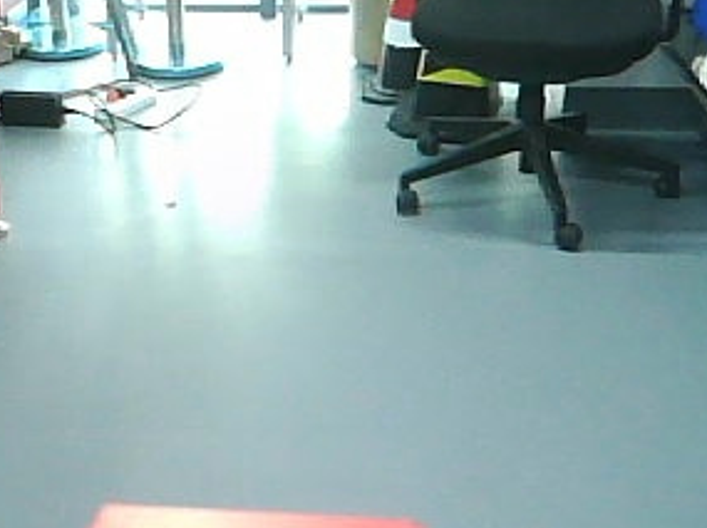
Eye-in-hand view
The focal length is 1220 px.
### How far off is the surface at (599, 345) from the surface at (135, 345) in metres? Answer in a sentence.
The direct distance between the surface at (135, 345) and the surface at (599, 345) works out to 0.82m.

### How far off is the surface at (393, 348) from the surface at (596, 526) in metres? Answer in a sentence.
The direct distance between the surface at (596, 526) and the surface at (393, 348) works out to 0.56m.

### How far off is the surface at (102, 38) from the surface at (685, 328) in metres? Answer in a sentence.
The direct distance between the surface at (685, 328) and the surface at (102, 38) works out to 2.26m.

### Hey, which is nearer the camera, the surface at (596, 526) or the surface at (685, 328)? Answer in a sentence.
Comparing the surface at (596, 526) and the surface at (685, 328), the smaller distance from the camera belongs to the surface at (596, 526).

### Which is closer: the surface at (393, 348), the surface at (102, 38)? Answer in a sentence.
Between the surface at (393, 348) and the surface at (102, 38), the lens is nearest to the surface at (393, 348).

